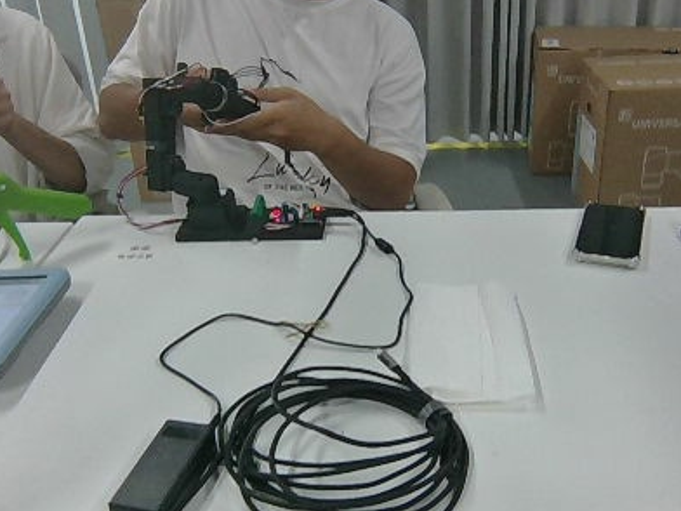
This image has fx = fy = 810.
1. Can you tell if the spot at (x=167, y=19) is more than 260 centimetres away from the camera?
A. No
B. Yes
A. No
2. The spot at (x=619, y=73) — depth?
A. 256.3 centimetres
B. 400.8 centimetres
A. 256.3 centimetres
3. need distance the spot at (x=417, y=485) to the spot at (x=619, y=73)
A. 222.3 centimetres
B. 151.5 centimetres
A. 222.3 centimetres
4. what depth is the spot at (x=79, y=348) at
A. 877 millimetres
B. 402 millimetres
A. 877 millimetres
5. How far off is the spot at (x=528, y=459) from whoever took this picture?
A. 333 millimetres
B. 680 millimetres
B. 680 millimetres
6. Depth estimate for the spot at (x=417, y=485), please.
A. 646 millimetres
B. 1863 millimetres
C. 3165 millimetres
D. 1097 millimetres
A. 646 millimetres
